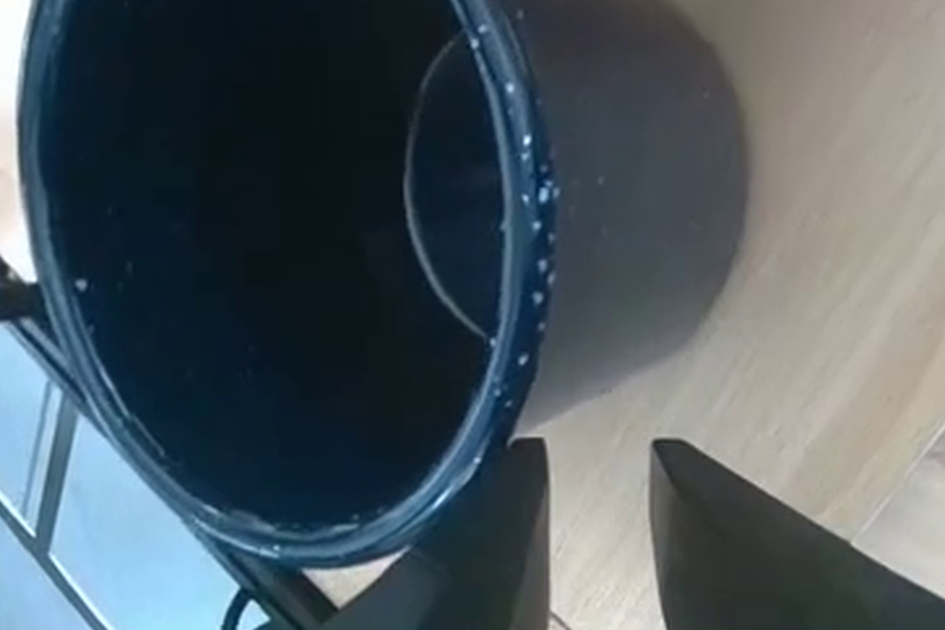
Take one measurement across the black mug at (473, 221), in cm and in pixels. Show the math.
True size: about 12.9 cm
Edge pixels: (29, 221), (743, 221)
Size in the image = 743 - 29 = 714 px
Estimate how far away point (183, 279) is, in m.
0.158
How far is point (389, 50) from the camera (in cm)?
18.3
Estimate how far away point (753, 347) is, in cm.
17.7
